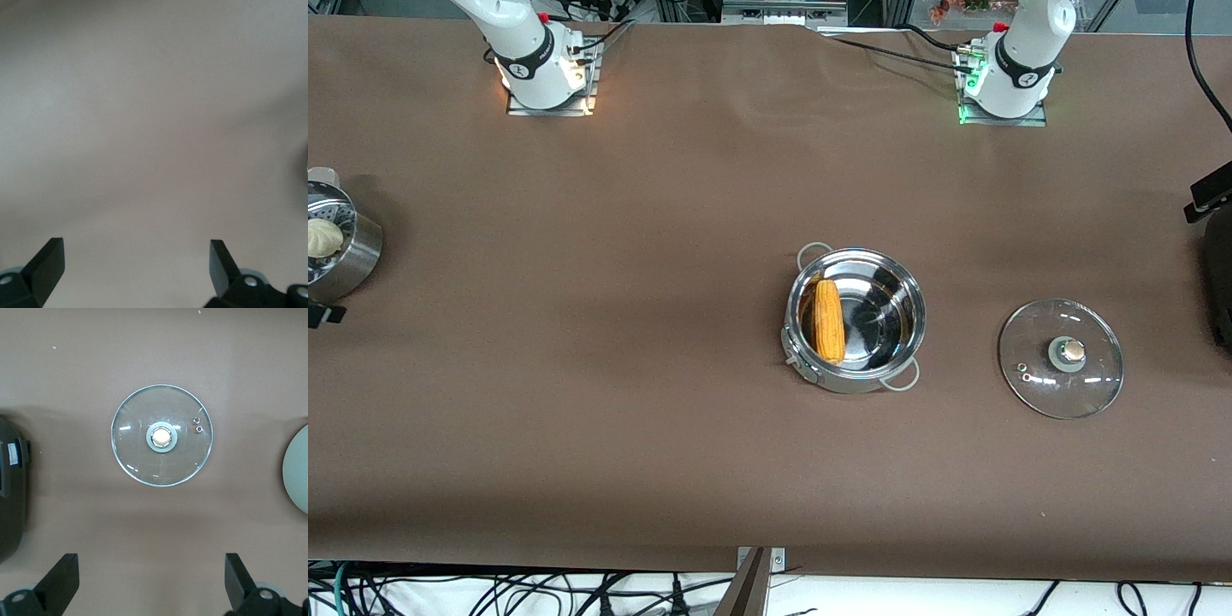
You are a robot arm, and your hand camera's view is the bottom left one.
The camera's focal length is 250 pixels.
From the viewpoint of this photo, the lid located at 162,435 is 54.5 centimeters away.
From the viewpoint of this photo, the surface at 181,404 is 57.8 centimeters away.
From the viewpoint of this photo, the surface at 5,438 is 47.8 centimeters away.
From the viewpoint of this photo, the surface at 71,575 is 14.1 centimeters away.
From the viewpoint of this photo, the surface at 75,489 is 61.5 centimeters away.
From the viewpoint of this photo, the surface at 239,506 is 59.9 centimeters away.
